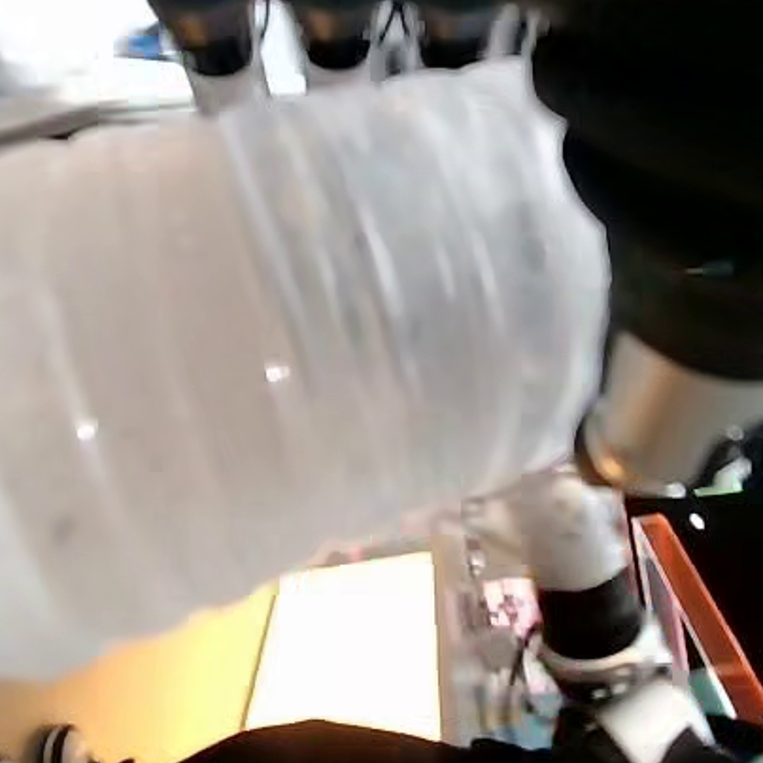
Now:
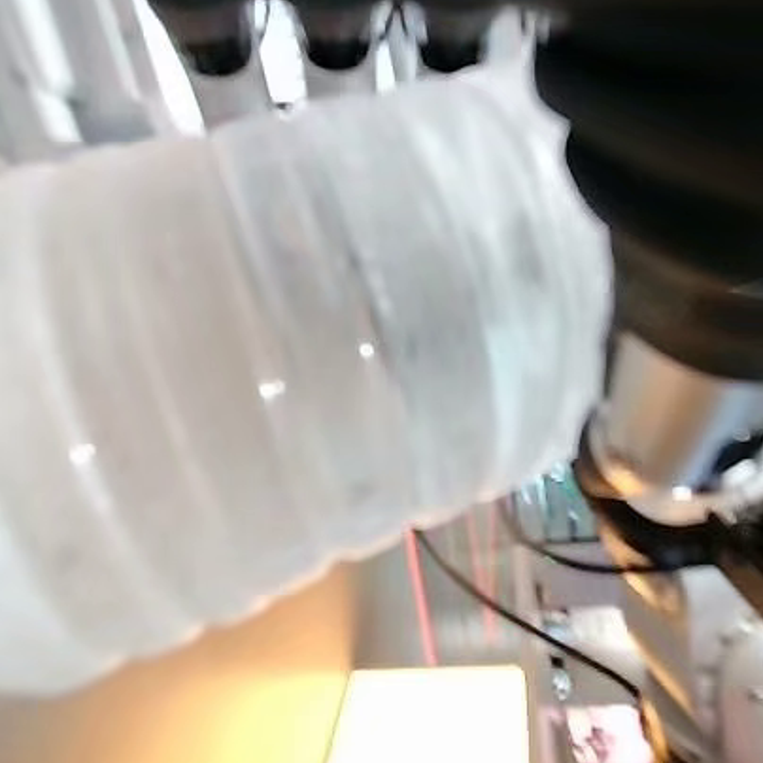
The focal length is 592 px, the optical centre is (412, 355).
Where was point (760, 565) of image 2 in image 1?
hidden
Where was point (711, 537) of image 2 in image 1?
hidden
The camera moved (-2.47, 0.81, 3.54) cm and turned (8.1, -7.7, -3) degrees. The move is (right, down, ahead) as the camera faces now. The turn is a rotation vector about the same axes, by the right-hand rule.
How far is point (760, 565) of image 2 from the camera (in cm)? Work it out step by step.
Match in image 1: hidden, so can't triangulate
Estimated depth ≈ 18.4 cm
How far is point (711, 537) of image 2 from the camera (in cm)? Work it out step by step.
Match in image 1: hidden, so can't triangulate
Estimated depth ≈ 20.0 cm
